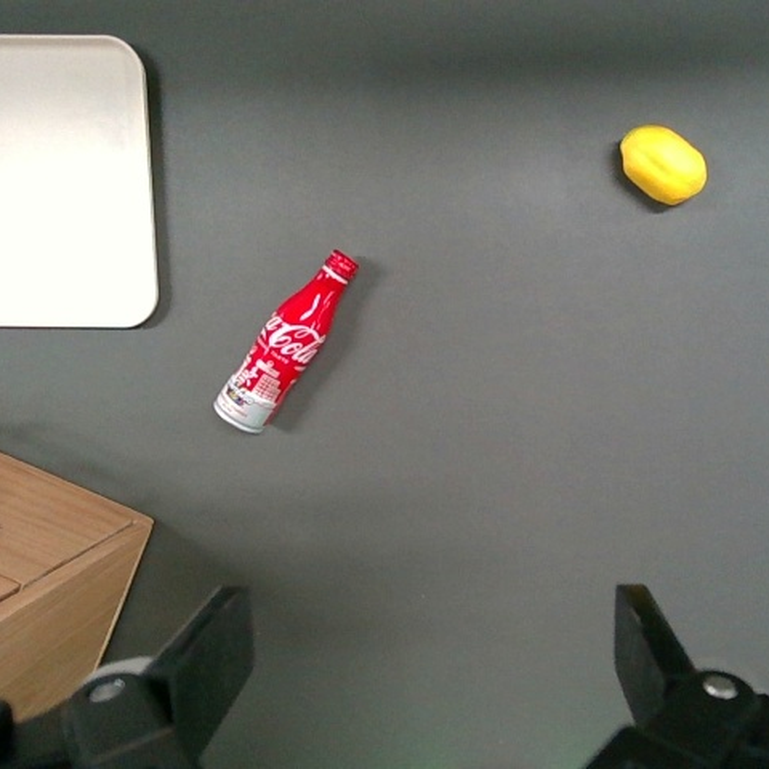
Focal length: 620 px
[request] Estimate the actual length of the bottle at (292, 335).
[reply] 7.4 in
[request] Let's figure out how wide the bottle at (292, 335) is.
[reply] 2.1 in
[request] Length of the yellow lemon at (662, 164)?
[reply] 3.1 in
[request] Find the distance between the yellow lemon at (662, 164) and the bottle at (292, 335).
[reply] 14.1 in
